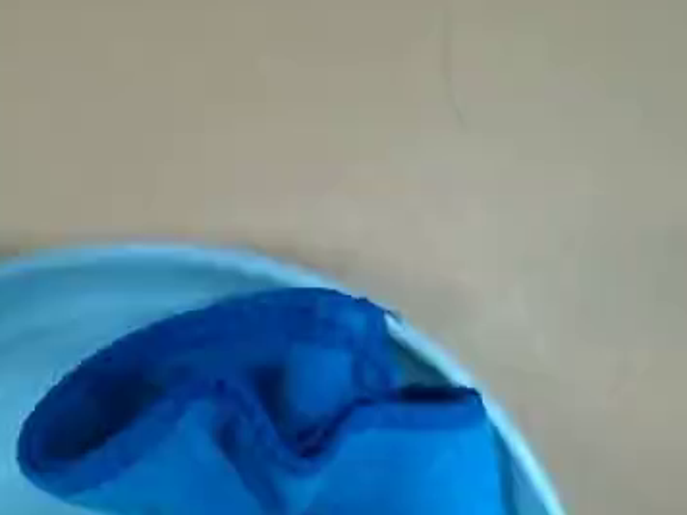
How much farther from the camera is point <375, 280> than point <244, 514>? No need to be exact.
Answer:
2 inches.
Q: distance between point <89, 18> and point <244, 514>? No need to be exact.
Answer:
5 inches.
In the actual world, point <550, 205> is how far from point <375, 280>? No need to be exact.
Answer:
2 inches.
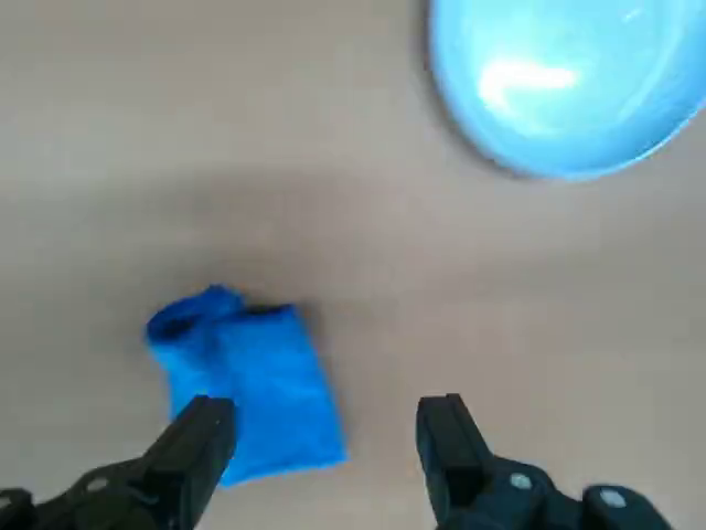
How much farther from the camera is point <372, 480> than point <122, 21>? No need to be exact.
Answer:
4 inches.
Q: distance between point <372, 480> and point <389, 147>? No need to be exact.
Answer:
11 inches.
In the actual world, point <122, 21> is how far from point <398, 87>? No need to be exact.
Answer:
7 inches.
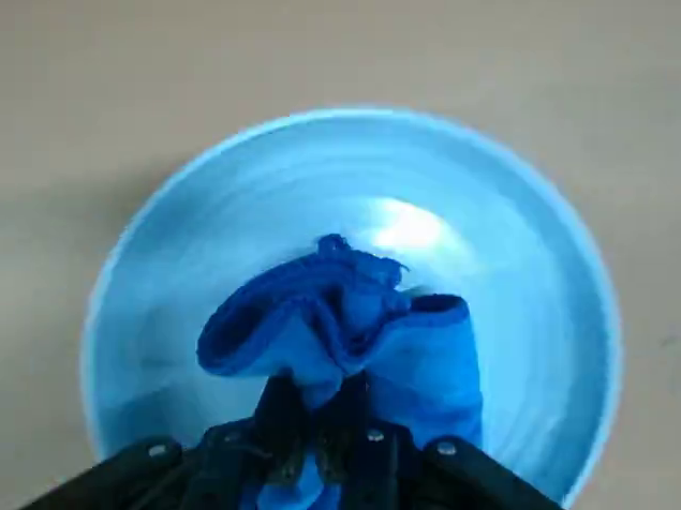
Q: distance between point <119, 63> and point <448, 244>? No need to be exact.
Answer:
6 inches.
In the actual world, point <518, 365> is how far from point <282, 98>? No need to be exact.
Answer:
6 inches.
